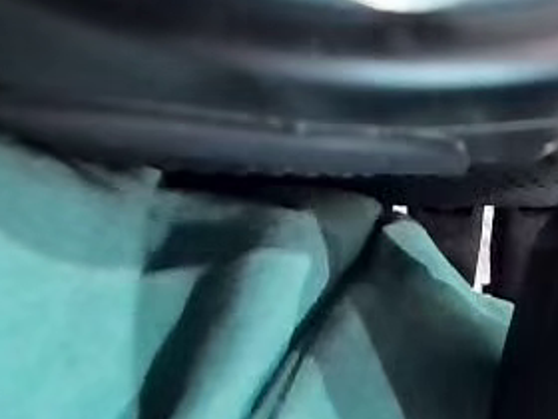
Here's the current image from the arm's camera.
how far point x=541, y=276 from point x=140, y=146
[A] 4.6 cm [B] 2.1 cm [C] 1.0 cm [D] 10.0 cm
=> A
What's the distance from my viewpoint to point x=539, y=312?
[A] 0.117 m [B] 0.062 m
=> B
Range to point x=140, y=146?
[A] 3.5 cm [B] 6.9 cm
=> B
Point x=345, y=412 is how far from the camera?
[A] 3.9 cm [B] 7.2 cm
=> B
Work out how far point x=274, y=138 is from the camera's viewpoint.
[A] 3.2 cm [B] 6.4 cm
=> B
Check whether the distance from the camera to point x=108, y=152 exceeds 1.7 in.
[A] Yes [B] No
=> A
